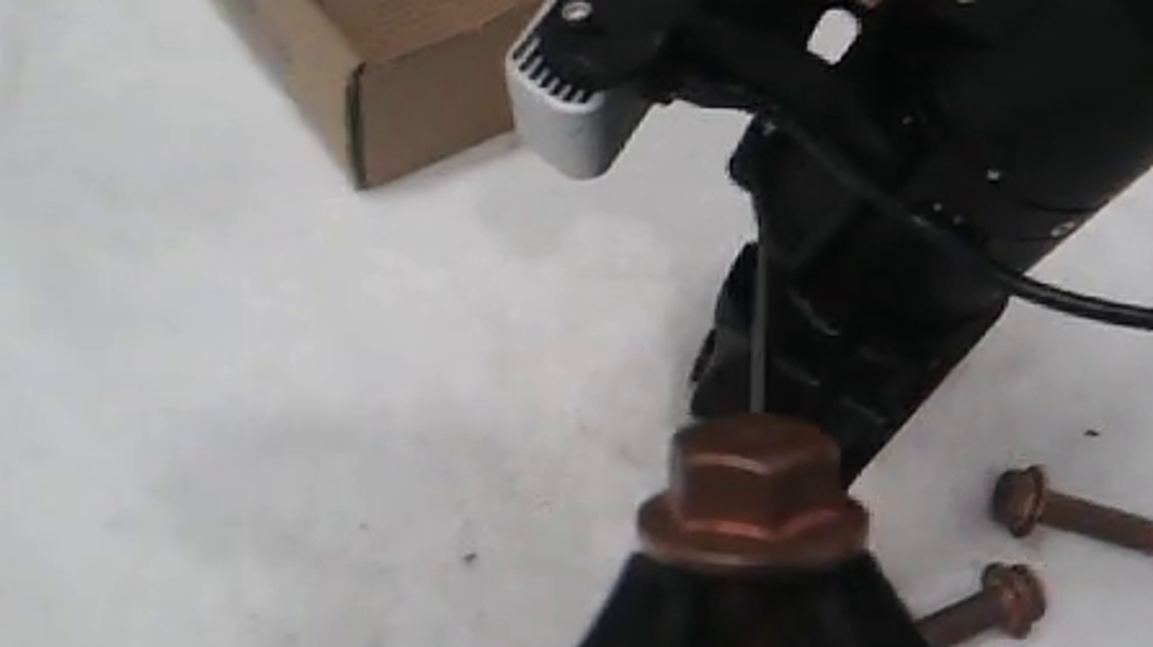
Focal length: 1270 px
**Question:** How much jaw opening does the copper-coloured hex-headed bolt located at (751, 498) require in cm? Number only.
**Answer:** 1.7

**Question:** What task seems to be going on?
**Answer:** Handling or sorting bolts

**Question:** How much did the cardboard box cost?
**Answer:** I can't tell the box's price from the photo.

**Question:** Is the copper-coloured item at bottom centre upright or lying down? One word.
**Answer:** Upright

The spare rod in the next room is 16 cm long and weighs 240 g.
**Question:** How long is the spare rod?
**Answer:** 16 cm long

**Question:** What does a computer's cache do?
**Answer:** It keeps frequently used data close at hand so it can be fetched faster.

